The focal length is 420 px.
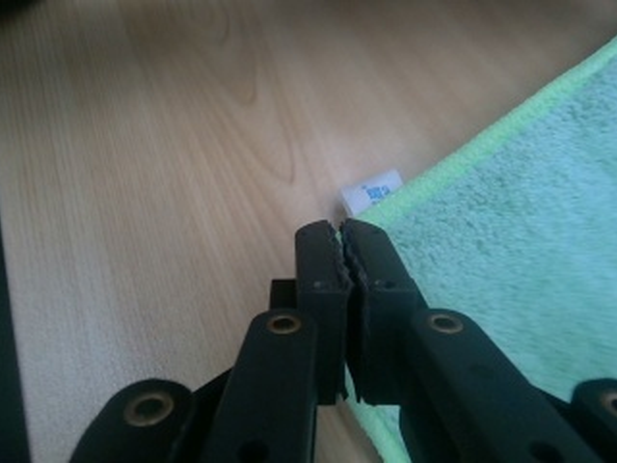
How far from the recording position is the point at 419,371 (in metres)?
0.066

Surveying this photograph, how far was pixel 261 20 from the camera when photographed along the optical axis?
0.186 meters

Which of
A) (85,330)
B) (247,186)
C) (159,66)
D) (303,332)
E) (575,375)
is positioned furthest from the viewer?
(159,66)

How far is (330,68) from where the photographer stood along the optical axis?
0.568ft

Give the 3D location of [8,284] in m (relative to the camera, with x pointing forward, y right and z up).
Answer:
(0.134, -0.098, -0.017)

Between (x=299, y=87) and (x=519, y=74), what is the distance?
0.294ft

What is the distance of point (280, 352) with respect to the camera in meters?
0.065

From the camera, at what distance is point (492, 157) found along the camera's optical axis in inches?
6.10

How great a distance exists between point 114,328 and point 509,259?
4.89 inches

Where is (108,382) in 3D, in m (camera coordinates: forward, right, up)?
(0.122, -0.059, -0.045)

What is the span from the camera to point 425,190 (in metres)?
0.143

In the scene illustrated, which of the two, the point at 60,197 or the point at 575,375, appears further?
the point at 60,197

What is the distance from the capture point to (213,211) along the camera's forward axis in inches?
5.73

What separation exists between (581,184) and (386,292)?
11.5 centimetres

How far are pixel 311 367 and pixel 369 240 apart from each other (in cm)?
4.0

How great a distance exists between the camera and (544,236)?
0.136 meters
